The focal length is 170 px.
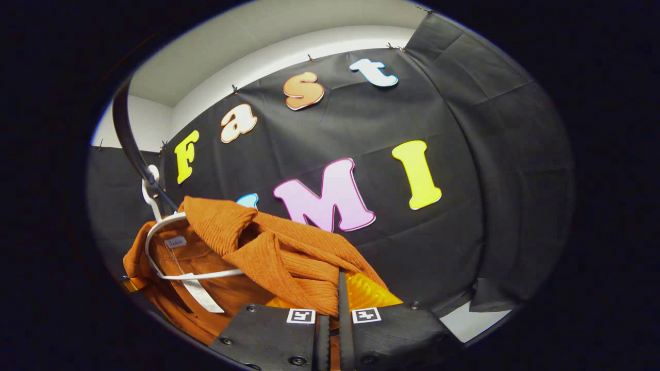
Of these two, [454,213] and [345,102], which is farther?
[345,102]

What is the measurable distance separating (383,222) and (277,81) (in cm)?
96.3

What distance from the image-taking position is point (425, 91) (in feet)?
1.945

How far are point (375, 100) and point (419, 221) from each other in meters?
0.616

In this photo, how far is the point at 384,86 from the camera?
618mm

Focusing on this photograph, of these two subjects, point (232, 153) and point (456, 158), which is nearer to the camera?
point (456, 158)

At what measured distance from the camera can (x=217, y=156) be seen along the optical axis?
68.7cm

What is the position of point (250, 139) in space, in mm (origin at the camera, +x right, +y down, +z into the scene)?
(-380, -268, 679)

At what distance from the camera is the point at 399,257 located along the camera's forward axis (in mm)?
574

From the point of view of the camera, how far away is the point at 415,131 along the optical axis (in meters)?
0.591

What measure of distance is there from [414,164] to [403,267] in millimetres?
482

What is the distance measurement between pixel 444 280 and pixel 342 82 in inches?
48.37

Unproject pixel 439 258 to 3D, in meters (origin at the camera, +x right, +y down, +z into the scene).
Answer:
(0.479, 0.347, 0.554)

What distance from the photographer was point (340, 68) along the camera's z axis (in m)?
0.648

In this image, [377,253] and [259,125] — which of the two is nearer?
[377,253]

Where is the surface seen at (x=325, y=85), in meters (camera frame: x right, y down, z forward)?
(-0.026, -0.578, 0.650)

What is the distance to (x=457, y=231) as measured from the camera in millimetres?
543

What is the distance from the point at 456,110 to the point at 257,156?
1.016 metres

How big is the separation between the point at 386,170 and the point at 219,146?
2.671 ft

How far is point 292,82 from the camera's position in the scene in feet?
2.215

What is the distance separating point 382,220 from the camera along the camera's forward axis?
0.586 metres
